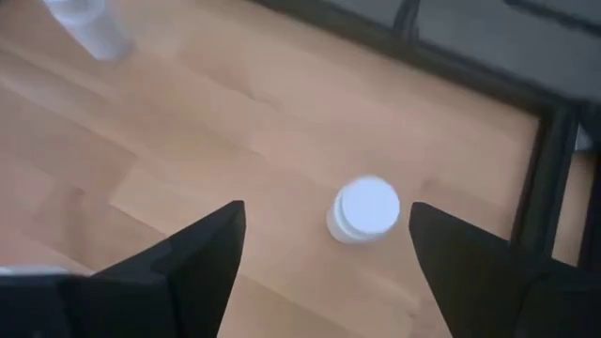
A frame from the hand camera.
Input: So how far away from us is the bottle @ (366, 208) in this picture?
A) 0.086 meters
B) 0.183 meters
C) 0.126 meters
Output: B) 0.183 meters
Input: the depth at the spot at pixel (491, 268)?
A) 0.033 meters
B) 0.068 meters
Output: B) 0.068 meters
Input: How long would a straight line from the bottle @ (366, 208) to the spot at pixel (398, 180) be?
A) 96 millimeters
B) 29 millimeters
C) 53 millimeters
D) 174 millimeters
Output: A) 96 millimeters
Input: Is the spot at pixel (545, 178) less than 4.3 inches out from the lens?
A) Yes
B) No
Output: B) No
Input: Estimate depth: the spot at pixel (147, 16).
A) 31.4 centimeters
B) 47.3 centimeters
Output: A) 31.4 centimeters
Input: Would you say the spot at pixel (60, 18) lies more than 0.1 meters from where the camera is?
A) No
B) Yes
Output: B) Yes
